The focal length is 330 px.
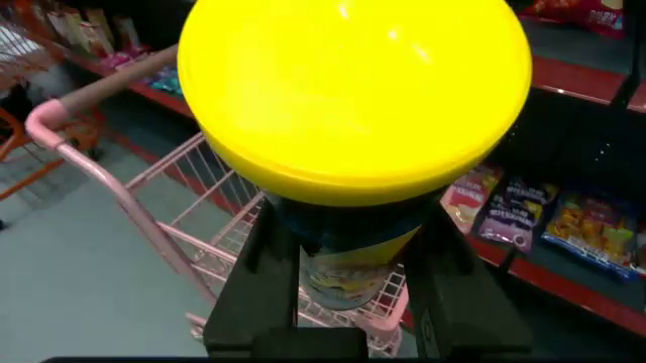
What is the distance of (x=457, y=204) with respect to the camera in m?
0.799

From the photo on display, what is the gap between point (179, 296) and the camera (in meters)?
1.194

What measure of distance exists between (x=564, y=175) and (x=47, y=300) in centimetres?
173.5

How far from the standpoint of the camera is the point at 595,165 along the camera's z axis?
31.18 inches

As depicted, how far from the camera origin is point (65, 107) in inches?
21.00

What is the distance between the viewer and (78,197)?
152.2cm

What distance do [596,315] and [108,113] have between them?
92.46 inches

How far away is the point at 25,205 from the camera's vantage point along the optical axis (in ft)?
4.921

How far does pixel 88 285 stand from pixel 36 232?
1.377 ft

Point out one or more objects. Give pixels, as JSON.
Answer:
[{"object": "chip can", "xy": [352, 91]}]

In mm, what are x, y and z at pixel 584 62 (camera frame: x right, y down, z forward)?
(376, -182, 473)

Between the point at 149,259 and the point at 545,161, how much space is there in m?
1.388

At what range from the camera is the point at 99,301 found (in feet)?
3.916

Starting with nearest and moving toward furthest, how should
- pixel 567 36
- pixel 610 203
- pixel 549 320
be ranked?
pixel 567 36 < pixel 610 203 < pixel 549 320

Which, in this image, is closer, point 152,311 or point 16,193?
point 152,311

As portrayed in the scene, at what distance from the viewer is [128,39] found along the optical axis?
4.781ft

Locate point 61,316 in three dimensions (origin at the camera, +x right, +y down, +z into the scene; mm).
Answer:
(-939, 456, 1165)

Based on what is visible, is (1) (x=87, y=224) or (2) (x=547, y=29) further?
(1) (x=87, y=224)
